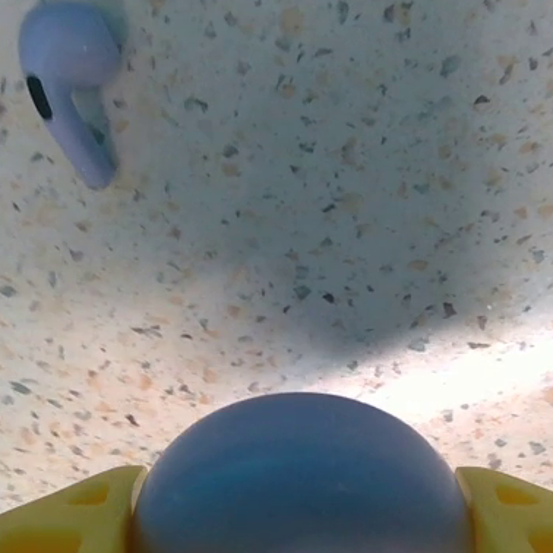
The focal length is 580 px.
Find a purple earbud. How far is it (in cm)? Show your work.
Pixel: (68, 49)
Endpoints: (69, 2), (69, 160)
Span in the image = 160 - 2 = 158 px
Physical span ≈ 2.7 cm
Depth = focal length * physical span / span in the image = 580 * 2.7 / 158 = 9.9 cm
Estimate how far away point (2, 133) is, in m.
0.116
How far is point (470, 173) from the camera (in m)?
0.105
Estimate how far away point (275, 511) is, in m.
0.075
